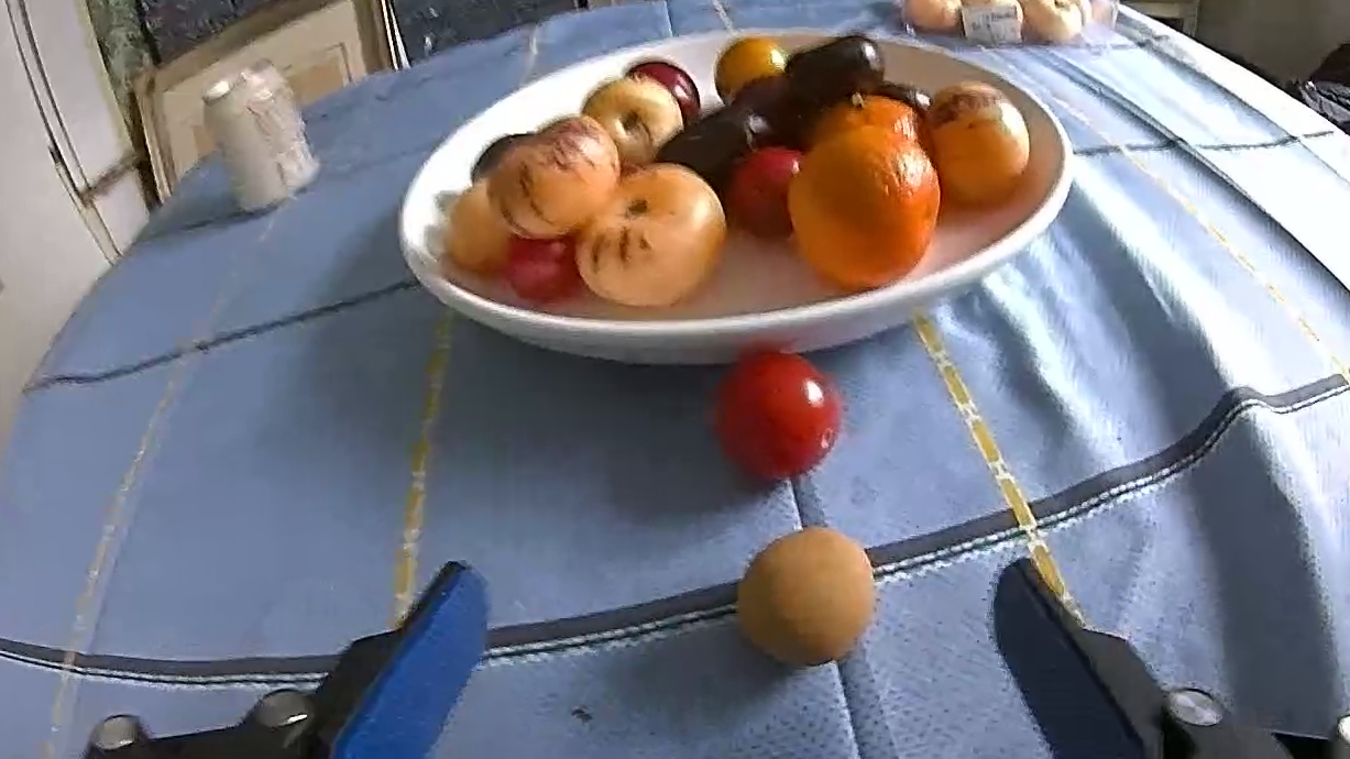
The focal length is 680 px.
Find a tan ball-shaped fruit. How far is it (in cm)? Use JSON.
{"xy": [649, 245], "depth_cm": 18.7}
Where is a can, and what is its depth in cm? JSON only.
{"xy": [252, 111], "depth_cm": 31.0}
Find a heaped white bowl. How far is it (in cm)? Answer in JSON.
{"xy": [711, 330], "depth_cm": 15.7}
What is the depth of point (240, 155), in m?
0.321
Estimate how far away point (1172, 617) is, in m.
0.128
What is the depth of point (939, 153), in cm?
21.6
